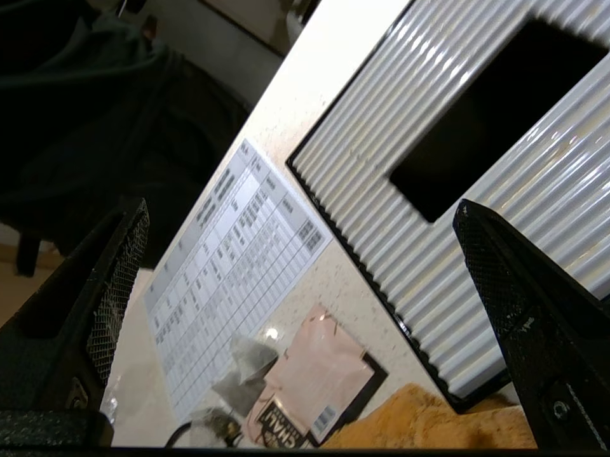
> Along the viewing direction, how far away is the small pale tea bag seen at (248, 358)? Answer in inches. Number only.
14.7
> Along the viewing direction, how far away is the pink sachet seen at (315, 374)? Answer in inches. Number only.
12.5
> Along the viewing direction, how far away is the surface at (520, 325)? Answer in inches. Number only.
3.6
